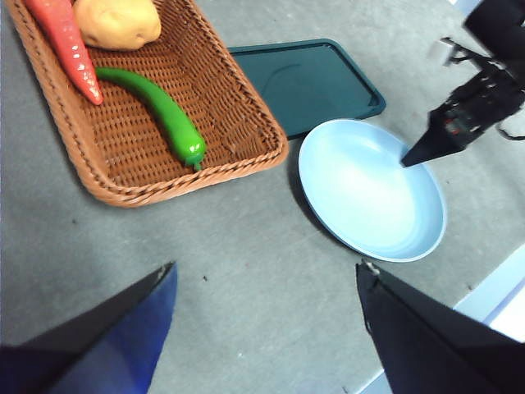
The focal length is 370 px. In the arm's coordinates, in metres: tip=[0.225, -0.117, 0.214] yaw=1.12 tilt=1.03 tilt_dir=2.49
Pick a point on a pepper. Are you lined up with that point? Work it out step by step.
Pepper: pixel (160, 111)
Going straight down, the gripper lands at: (186, 381)
Error right in the picture ≈ -0.063 m
Error up in the picture ≈ 0.233 m
Picture right, in the arm's axes = (cos(yaw), sin(yaw)) = (cos(1.12), sin(1.12)) = (0.436, 0.900)
Picture up, in the arm's axes = (-sin(yaw), cos(yaw)) = (-0.900, 0.436)
Move = error right * picture right + error up * picture up = -0.063 * (0.436, 0.900) + 0.233 * (-0.900, 0.436) = (-0.237, 0.045) m
Target = tip + move = (0.225, -0.117) + (-0.237, 0.045) = (-0.012, -0.072) m
Length of the move = sqrt((-0.237)^2 + 0.045^2) = 0.241 m
Lined up (within 0.02 m)? 0.241 >= 0.02, so no
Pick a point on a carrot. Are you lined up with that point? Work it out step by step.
Carrot: pixel (66, 45)
Going straight down, the gripper lands at: (186, 381)
Error right in the picture ≈ -0.157 m
Error up in the picture ≈ 0.271 m
Picture right, in the arm's axes = (cos(yaw), sin(yaw)) = (cos(1.12), sin(1.12)) = (0.436, 0.900)
Picture up, in the arm's axes = (-sin(yaw), cos(yaw)) = (-0.900, 0.436)
Move = error right * picture right + error up * picture up = -0.157 * (0.436, 0.900) + 0.271 * (-0.900, 0.436) = (-0.312, -0.023) m
Target = tip + move = (0.225, -0.117) + (-0.312, -0.023) = (-0.087, -0.140) m
Length of the move = sqrt((-0.312)^2 + (-0.023)^2) = 0.313 m
Lined up (within 0.02 m)? 0.313 >= 0.02, so no
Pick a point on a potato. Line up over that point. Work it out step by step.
Potato: pixel (117, 21)
Going straight down, the gripper lands at: (186, 381)
Error right in the picture ≈ -0.122 m
Error up in the picture ≈ 0.319 m
Picture right, in the arm's axes = (cos(yaw), sin(yaw)) = (cos(1.12), sin(1.12)) = (0.436, 0.900)
Picture up, in the arm's axes = (-sin(yaw), cos(yaw)) = (-0.900, 0.436)
Move = error right * picture right + error up * picture up = -0.122 * (0.436, 0.900) + 0.319 * (-0.900, 0.436) = (-0.340, 0.029) m
Target = tip + move = (0.225, -0.117) + (-0.340, 0.029) = (-0.115, -0.088) m
Length of the move = sqrt((-0.340)^2 + 0.029^2) = 0.341 m
Already lined up (within 0.02 m)? 0.341 >= 0.02, so no
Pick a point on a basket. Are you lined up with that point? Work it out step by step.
Basket: pixel (247, 160)
Going straight down, the gripper lands at: (186, 381)
Error right in the picture ≈ 0.023 m
Error up in the picture ≈ 0.175 m
Picture right, in the arm's axes = (cos(yaw), sin(yaw)) = (cos(1.12), sin(1.12)) = (0.436, 0.900)
Picture up, in the arm's axes = (-sin(yaw), cos(yaw)) = (-0.900, 0.436)
Move = error right * picture right + error up * picture up = 0.023 * (0.436, 0.900) + 0.175 * (-0.900, 0.436) = (-0.147, 0.097) m
Target = tip + move = (0.225, -0.117) + (-0.147, 0.097) = (0.078, -0.020) m
Length of the move = sqrt((-0.147)^2 + 0.097^2) = 0.176 m
Lined up (within 0.02 m)? 0.176 >= 0.02, so no
